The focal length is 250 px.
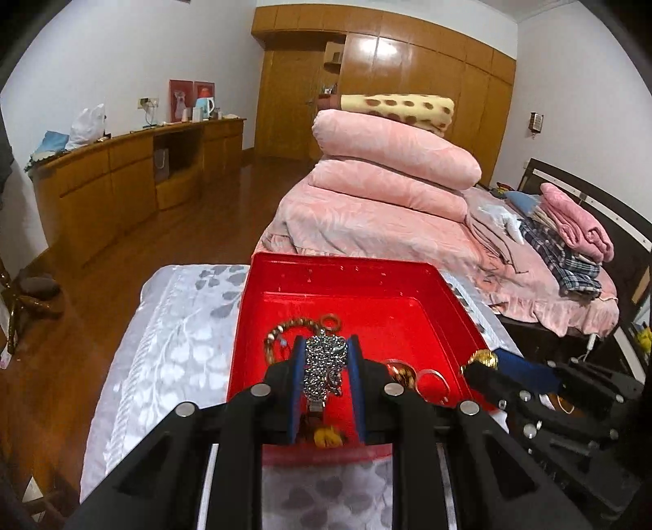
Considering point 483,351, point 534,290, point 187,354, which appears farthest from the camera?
point 534,290

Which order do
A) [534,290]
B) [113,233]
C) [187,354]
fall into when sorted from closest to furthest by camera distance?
[187,354] → [534,290] → [113,233]

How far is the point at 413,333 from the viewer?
1.037ft

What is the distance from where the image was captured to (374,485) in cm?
15.7

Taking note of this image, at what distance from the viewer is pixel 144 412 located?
0.546 ft

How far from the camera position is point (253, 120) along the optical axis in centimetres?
317.9

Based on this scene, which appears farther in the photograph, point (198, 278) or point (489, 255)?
point (489, 255)

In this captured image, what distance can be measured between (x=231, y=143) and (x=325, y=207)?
6.615ft

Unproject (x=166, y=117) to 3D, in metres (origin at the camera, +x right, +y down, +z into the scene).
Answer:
(-1.441, -1.441, 1.557)

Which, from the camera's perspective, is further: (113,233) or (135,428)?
(113,233)

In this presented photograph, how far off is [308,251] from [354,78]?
9.440 ft

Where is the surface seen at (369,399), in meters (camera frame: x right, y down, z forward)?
(0.014, 0.041, 0.076)

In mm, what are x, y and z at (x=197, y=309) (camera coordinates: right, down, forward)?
(-166, 41, 290)

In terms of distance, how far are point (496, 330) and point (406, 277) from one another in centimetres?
18.5

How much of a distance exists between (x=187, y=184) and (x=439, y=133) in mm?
1737

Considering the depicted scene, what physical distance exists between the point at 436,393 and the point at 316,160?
3695mm

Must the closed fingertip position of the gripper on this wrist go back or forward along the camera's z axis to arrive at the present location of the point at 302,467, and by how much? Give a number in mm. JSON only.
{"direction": "forward", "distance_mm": 35}

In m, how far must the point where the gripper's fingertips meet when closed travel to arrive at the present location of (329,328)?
0.16

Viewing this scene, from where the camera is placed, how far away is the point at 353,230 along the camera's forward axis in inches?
28.54

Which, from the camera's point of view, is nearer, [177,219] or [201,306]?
[201,306]

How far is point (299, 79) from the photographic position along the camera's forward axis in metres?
2.76

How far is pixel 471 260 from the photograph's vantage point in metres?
0.72

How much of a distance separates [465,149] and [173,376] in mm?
3585

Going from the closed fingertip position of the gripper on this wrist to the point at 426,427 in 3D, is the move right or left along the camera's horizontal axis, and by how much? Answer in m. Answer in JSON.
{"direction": "right", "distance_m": 0.029}

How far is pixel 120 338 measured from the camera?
70.8cm

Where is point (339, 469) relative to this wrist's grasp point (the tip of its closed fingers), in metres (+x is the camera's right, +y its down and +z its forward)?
(0.011, 0.129, 0.038)

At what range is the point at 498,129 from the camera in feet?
7.58
